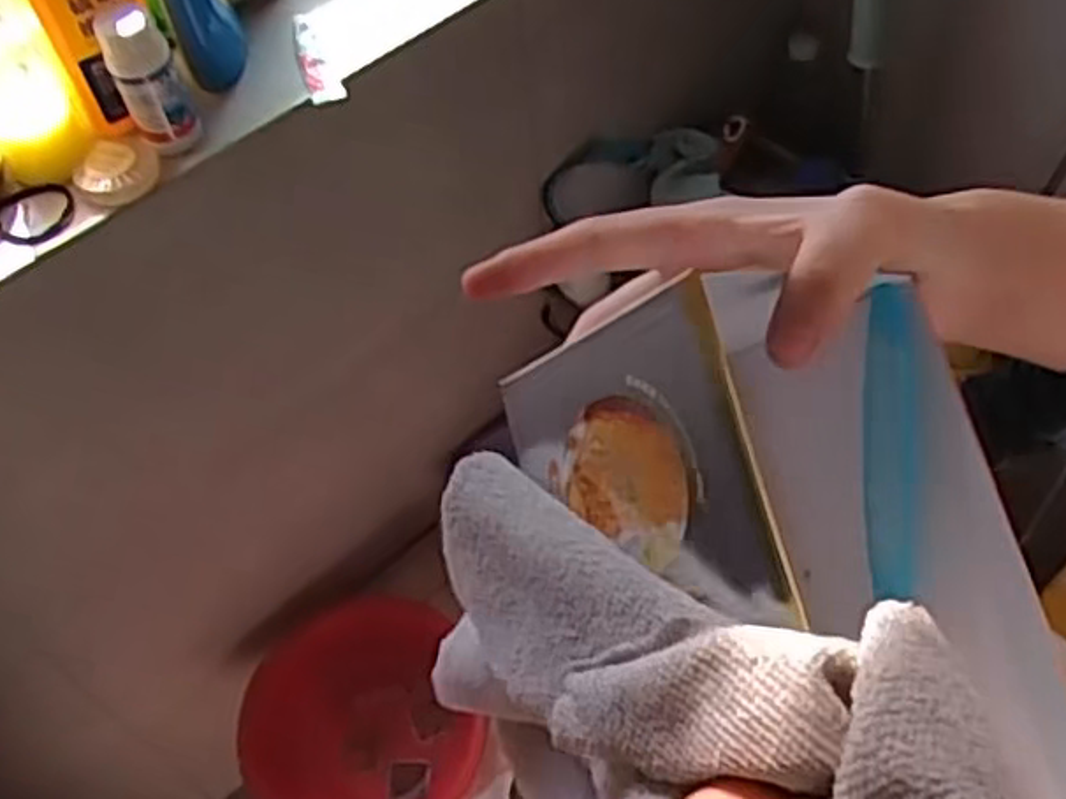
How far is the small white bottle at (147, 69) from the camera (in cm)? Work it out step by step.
Edge pixels: (114, 5), (186, 151)
Physical size ≈ 11.0 cm
Size in the image = √((186 − 114)² + (151 − 5)²) = 163 px
Focal length ≈ 1080 px
Depth = focal length × physical size ÷ size in the image = 1080 × 11.0 ÷ 163 = 72.9 cm
